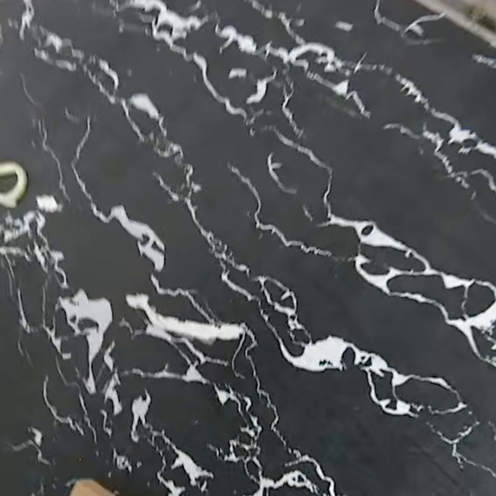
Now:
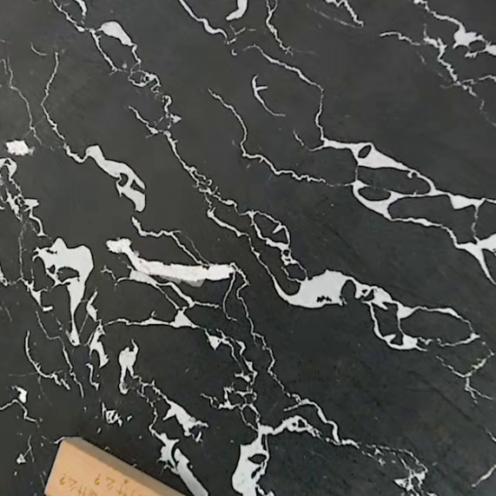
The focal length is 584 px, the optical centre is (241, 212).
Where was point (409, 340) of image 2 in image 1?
[402, 405]
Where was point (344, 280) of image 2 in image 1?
[345, 346]
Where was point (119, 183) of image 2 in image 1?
[140, 243]
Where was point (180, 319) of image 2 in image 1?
[191, 373]
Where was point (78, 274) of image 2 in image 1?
[98, 326]
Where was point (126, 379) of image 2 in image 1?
[138, 427]
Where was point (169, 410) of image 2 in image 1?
[177, 459]
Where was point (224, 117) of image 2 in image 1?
[240, 190]
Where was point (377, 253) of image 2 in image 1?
[375, 323]
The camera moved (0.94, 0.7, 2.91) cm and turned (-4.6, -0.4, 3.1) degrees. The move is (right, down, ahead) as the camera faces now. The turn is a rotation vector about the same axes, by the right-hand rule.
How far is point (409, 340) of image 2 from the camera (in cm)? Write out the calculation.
Same point in image 1: (402, 405)
Lens distortion: small, but non-square pixels can throw off triangulation
Depth by eye: about 25.0 cm
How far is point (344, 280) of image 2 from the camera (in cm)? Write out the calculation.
Same point in image 1: (345, 346)
Lens distortion: small, but non-square pixels can throw off triangulation
Depth by eye: about 26.5 cm
